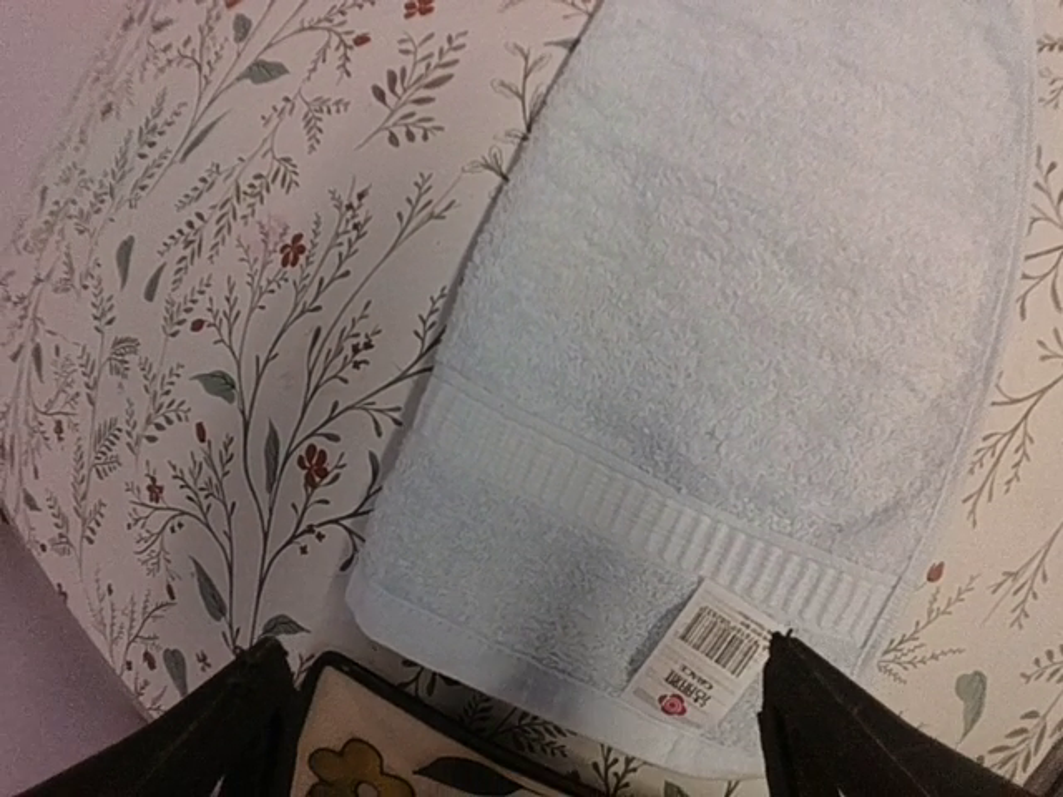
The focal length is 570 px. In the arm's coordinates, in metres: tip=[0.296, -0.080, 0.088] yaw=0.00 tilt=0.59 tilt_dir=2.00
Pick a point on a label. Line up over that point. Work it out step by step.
Label: at (706, 656)
Going straight down, the gripper lands at: (600, 572)
Error right in the picture ≈ 0.036 m
Error up in the picture ≈ -0.028 m
Picture right, in the arm's axes = (cos(yaw), sin(yaw)) = (cos(0.00), sin(0.00)) = (1.000, 0.000)
Picture up, in the arm's axes = (-sin(yaw), cos(yaw)) = (0.000, 1.000)
Move = error right × picture right + error up × picture up = 0.036 × (1.000, 0.000) + (-0.028) × (0.000, 1.000) = (0.036, -0.028) m
Target = tip + move = (0.296, -0.080) + (0.036, -0.028) = (0.332, -0.108) m
Distance to move = √(0.036² + (-0.028)²) = 0.046 m
Lined up before moving (within 0.02 m)? 0.046 ≥ 0.02, so no
